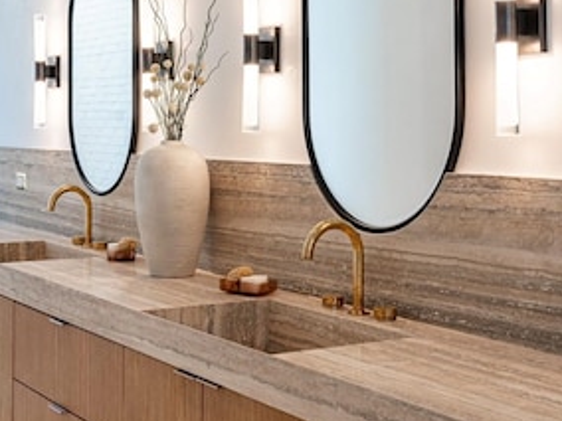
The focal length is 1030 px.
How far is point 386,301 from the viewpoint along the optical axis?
2700 millimetres

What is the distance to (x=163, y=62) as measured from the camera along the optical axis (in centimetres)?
349

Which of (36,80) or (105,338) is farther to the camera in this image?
(36,80)

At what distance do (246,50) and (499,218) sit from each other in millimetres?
1108

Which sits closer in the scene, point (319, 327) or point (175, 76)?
point (319, 327)

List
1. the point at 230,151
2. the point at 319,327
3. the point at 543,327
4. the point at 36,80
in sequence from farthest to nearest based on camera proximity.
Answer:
the point at 36,80 → the point at 230,151 → the point at 319,327 → the point at 543,327

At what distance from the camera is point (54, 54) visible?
4.45m

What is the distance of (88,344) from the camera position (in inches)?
116

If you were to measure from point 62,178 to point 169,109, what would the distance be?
1126 mm

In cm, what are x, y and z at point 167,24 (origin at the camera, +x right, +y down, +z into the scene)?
(-41, -67, 365)

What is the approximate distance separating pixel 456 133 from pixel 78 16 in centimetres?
225

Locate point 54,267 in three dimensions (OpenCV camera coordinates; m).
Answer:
(-0.76, 0.19, 3.43)

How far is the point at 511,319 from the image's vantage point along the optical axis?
93.0 inches

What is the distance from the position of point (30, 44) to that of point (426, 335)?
2.87m

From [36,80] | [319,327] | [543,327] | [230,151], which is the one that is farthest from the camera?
[36,80]

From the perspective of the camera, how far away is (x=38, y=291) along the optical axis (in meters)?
3.21

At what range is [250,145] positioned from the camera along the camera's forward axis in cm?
323

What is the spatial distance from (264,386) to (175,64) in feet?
5.62

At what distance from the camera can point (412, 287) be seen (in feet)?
8.61

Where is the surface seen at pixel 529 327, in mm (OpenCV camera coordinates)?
(542, 254, 2319)

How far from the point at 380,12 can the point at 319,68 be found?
28 centimetres

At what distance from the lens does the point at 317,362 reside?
2101 millimetres

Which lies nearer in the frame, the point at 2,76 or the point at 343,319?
the point at 343,319
